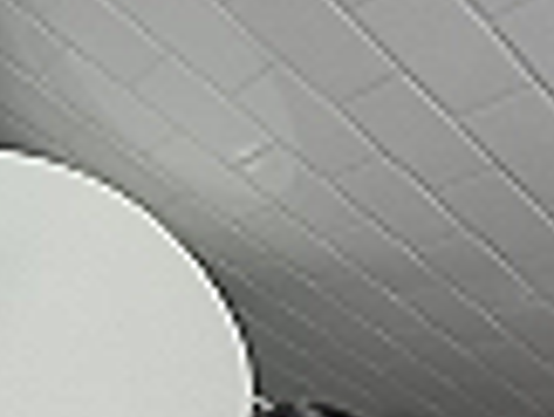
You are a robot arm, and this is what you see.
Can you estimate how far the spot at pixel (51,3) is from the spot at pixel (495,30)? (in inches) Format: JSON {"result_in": 15.9}
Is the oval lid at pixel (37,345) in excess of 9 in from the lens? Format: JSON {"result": true}
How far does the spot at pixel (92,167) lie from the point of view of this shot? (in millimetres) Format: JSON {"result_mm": 759}
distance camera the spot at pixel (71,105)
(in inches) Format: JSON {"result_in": 26.6}
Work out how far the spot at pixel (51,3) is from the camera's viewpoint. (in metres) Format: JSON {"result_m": 0.570}
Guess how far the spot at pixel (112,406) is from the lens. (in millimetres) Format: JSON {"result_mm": 618}
